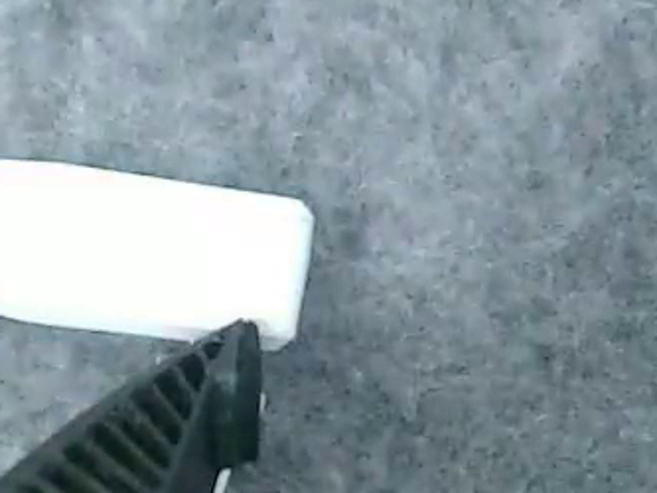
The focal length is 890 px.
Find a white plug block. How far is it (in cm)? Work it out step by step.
Location: (113, 247)
Edges: (84, 328), (102, 171)
Size in the image = √((102 − 84)² + (328 − 171)²) = 158 px
Physical size ≈ 2.3 cm
Depth = focal length × physical size / size in the image = 890 × 2.3 / 158 = 13.0 cm
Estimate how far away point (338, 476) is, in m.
0.144
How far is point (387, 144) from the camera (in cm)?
15.2
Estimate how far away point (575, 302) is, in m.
0.154
